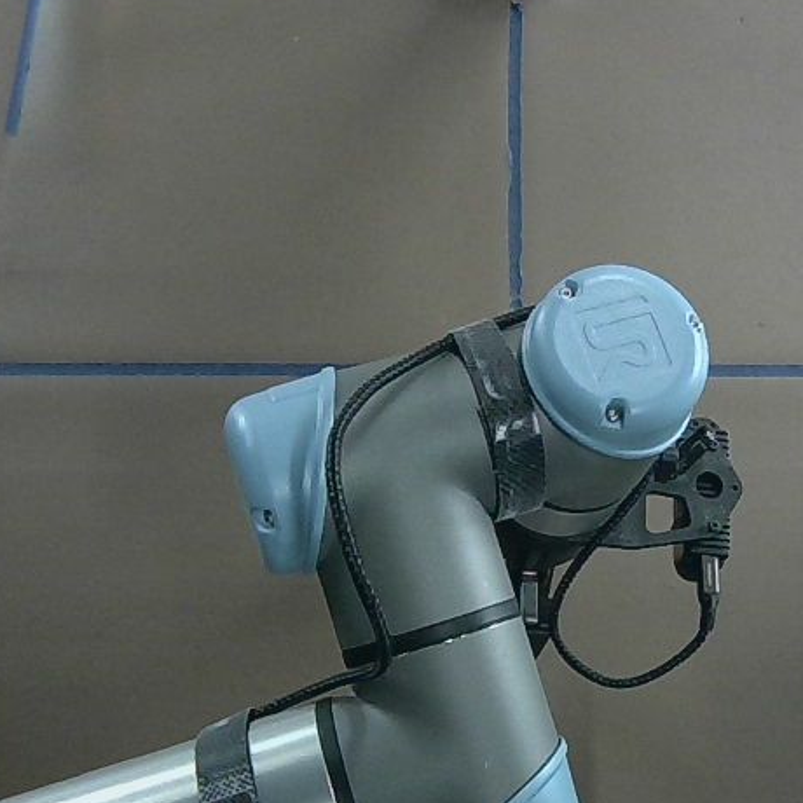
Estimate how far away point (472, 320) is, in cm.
91.1
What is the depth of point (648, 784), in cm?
79.4
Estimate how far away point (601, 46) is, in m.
1.005
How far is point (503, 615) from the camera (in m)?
0.485
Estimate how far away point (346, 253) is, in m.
0.933
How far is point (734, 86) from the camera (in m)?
0.991
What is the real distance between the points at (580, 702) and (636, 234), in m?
0.365
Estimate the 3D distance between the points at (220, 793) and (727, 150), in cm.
70.1
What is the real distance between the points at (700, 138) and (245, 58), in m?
0.376
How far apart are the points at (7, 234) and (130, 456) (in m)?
0.218
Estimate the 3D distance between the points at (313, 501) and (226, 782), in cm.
11.2
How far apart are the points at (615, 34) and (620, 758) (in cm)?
60.0
